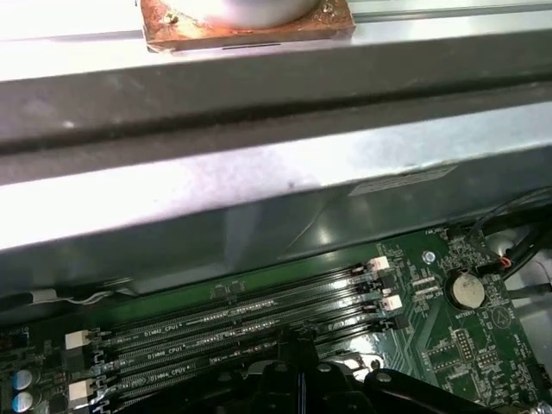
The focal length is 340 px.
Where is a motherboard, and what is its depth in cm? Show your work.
Position in the image: (403, 304)
Opposite edges: (29, 324), (516, 316)
Size in pixels = √((516 - 29)² + (324 - 316)²) = 487 px
Actual size ≈ 26.5 cm
Depth = focal length · actual size / size in pixels = 340 · 26.5 / 487 = 18.5 cm
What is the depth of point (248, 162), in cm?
3.9
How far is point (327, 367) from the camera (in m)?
0.106
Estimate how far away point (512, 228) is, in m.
0.234
